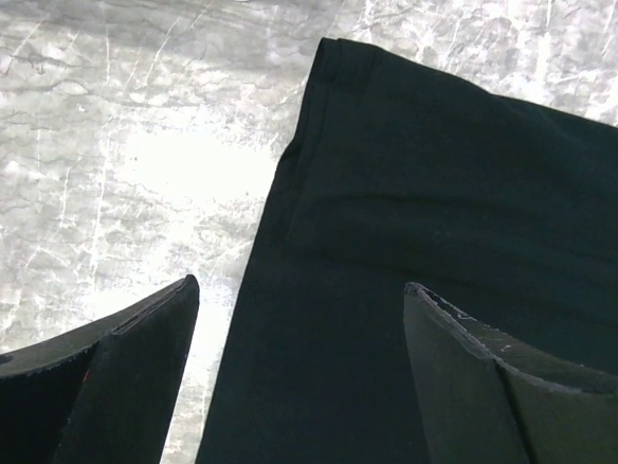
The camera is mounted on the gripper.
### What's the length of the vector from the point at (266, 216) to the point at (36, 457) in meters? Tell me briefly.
Around 0.219 meters, point to point.

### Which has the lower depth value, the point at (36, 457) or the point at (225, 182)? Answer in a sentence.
The point at (36, 457) is nearer.

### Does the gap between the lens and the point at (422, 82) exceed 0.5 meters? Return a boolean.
false

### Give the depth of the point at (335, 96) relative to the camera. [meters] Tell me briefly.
Roughly 0.275 meters.

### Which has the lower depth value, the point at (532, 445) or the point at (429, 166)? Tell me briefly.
Closer: the point at (532, 445)

